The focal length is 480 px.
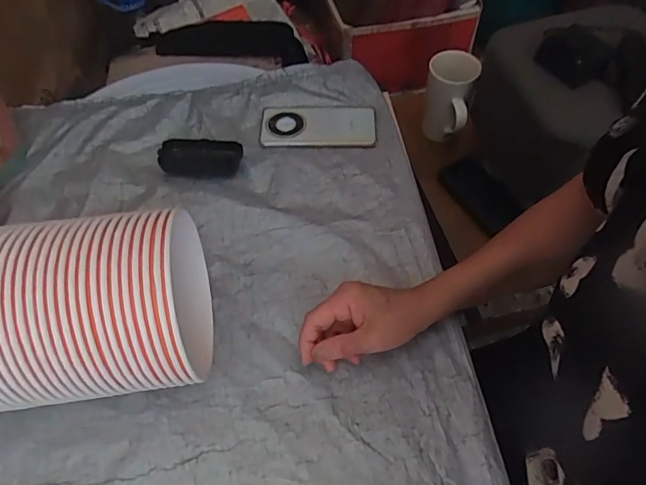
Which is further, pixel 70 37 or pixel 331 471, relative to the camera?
pixel 70 37

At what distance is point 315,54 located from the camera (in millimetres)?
1143

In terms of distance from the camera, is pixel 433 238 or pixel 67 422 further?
pixel 433 238

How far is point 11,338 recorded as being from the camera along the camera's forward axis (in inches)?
15.28

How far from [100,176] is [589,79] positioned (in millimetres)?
683

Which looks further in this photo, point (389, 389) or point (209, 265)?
point (209, 265)

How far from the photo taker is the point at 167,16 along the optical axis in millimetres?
1093

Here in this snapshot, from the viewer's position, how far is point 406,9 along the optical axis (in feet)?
4.790

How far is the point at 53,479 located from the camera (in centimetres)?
42.5

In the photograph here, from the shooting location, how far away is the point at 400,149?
671 millimetres

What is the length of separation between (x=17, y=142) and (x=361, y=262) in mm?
493

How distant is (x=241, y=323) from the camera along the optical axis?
1.703 feet

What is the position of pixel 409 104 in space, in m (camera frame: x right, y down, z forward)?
(0.165, -0.264, 0.930)

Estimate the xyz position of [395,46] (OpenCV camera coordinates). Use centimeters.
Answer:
(18.7, -50.5, 125.6)

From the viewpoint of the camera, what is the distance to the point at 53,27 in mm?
1161

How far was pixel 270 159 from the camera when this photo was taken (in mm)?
655

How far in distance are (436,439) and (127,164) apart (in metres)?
0.518

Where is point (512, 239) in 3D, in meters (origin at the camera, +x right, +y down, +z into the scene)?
(0.193, -0.003, 0.493)

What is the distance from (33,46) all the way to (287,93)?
2.701ft

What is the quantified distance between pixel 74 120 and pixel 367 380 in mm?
556

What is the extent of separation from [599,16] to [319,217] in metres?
0.574

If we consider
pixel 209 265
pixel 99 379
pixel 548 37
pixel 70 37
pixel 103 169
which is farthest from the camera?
pixel 70 37

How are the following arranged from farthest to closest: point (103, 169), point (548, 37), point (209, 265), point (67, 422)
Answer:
point (548, 37)
point (103, 169)
point (209, 265)
point (67, 422)
